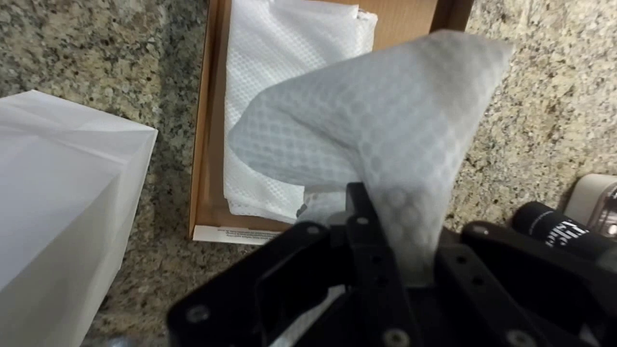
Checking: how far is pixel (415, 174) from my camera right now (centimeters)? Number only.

12.8

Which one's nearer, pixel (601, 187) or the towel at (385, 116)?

towel at (385, 116)

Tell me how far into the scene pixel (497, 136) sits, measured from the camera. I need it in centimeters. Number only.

57.8

